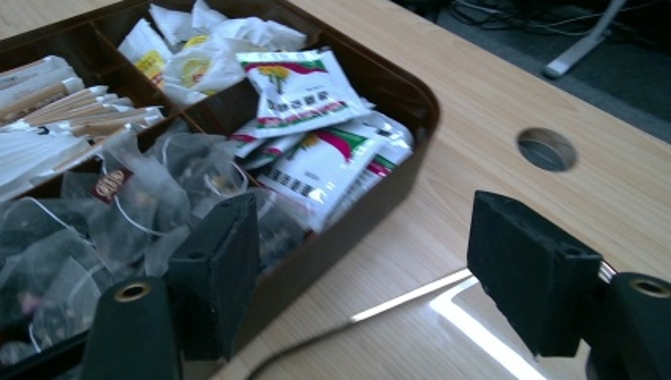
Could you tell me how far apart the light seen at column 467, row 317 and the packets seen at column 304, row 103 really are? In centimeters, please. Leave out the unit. 17
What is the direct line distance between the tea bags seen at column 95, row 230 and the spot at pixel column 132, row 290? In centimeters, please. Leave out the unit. 13
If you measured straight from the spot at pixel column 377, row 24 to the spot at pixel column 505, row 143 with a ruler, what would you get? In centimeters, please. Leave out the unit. 20
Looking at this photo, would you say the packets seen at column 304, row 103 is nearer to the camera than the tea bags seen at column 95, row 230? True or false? false
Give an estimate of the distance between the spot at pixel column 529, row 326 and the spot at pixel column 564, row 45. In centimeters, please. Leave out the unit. 191
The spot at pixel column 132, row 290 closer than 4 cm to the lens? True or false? false
